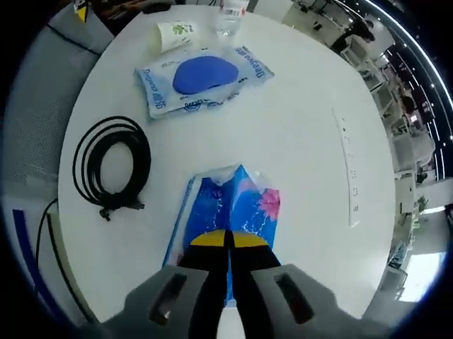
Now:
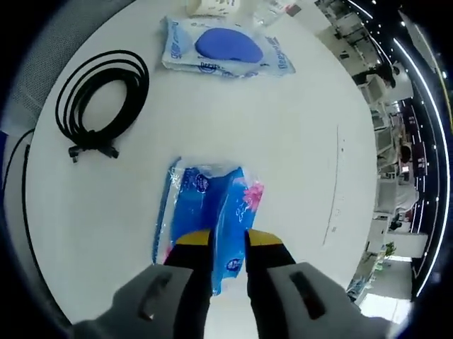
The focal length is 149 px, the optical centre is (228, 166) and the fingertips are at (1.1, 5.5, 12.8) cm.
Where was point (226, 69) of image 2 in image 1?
[209, 100]
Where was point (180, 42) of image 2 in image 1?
[159, 89]
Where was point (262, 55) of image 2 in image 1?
[238, 70]
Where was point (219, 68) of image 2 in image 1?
[202, 102]
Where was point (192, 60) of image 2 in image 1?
[176, 104]
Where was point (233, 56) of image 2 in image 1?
[211, 83]
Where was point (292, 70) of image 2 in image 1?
[270, 74]
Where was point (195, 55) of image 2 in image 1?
[177, 97]
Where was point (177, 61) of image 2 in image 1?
[163, 111]
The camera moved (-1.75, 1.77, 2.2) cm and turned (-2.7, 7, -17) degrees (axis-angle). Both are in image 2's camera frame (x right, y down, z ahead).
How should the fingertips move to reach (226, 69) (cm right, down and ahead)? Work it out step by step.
Match in image 1: (209, 100)
Lens distortion: too large to triangulate
Estimated depth ≈ 17.1 cm
Right of the camera ≈ -0.4 cm
Down from the camera ≈ -13.1 cm
Offset = (right, down, depth) - fingertips = (-0.4, -13.1, 17.1) - (1.1, 5.5, 12.8) = (-1.5, -18.6, 4.3) cm
Between the fingers? no
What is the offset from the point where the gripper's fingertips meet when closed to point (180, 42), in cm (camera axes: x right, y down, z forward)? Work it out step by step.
Match in image 1: (159, 89)
Lens distortion: too large to triangulate
Estimated depth ≈ 13.8 cm
Right of the camera ≈ -6.5 cm
Down from the camera ≈ -16.4 cm
Offset = (right, down, depth) - fingertips = (-6.5, -16.4, 13.8) - (1.1, 5.5, 12.8) = (-7.6, -21.9, 1.0) cm
Between the fingers? no
